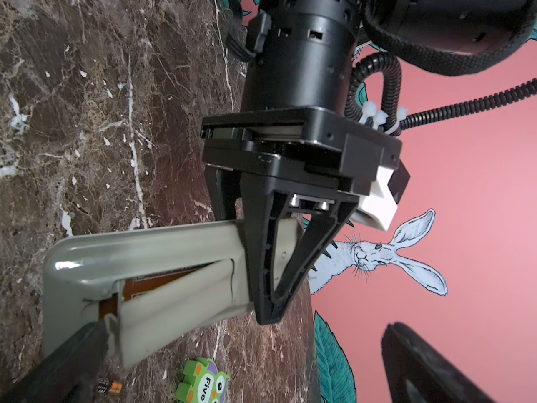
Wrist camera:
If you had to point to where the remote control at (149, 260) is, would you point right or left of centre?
left
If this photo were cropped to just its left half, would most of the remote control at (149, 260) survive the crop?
yes
